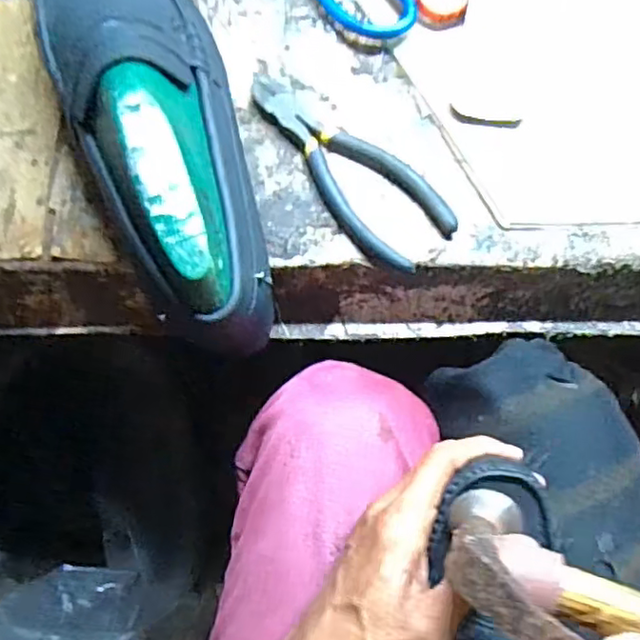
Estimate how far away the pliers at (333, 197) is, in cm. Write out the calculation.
Opposite edges: (251, 89), (415, 266)
True span parallel to the image plane ≈ 15.0 cm
Span in pixels = √((415 − 251)² + (266 − 89)²) = 241 px
Focal length ≈ 630 px
Depth = focal length × true span / span in pixels = 630 × 15.0 / 241 = 39.2 cm
